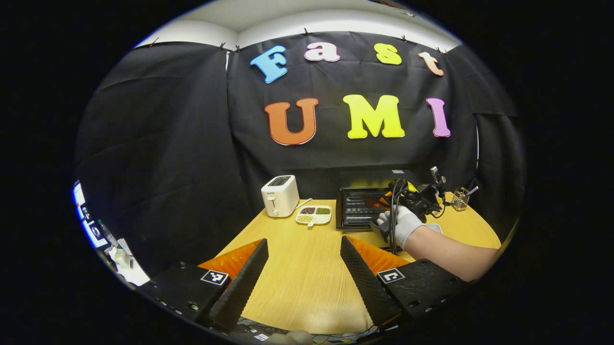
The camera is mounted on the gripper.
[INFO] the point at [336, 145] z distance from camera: 0.812 meters
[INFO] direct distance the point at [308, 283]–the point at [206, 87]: 1.107 meters
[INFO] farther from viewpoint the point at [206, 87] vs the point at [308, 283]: the point at [206, 87]
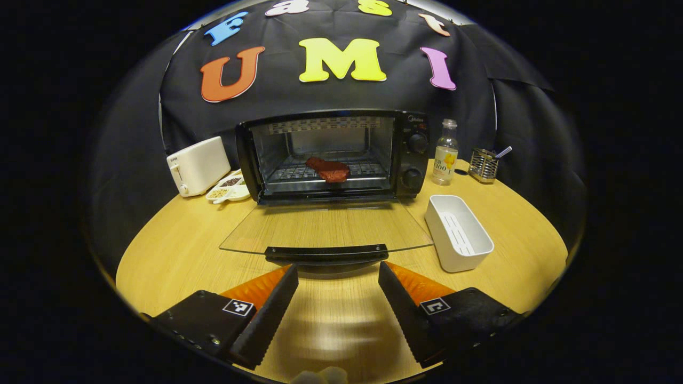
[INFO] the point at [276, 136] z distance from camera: 0.364 meters
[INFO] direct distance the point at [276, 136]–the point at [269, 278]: 0.357 meters
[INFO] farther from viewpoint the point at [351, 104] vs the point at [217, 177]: the point at [351, 104]
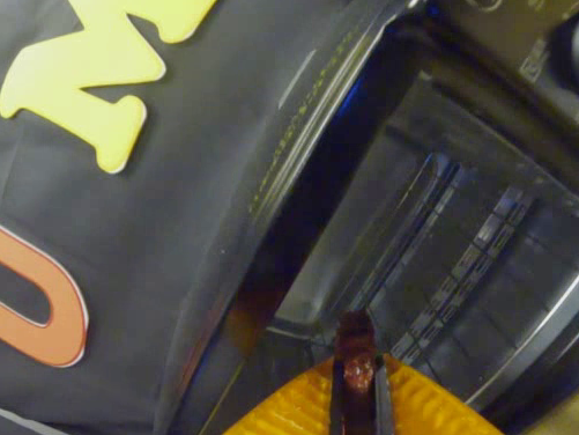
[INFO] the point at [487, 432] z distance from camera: 0.067 meters
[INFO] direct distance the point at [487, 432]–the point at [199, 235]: 0.481 meters
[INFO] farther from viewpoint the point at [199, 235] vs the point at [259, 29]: the point at [199, 235]
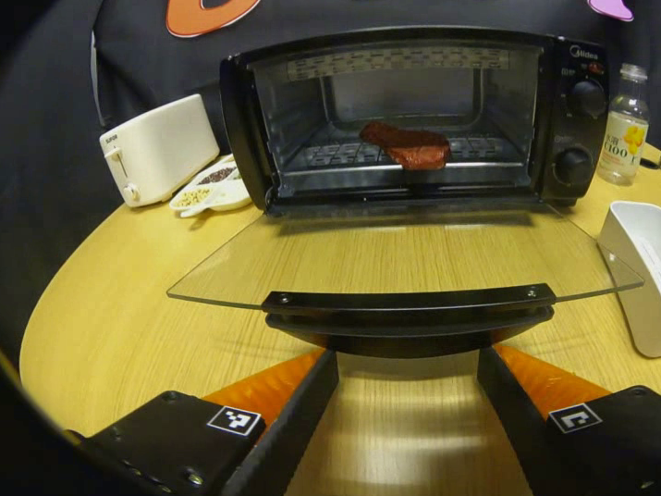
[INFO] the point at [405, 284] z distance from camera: 0.209 meters
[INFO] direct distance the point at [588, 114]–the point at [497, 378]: 0.229 meters
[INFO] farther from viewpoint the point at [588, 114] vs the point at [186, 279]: the point at [186, 279]
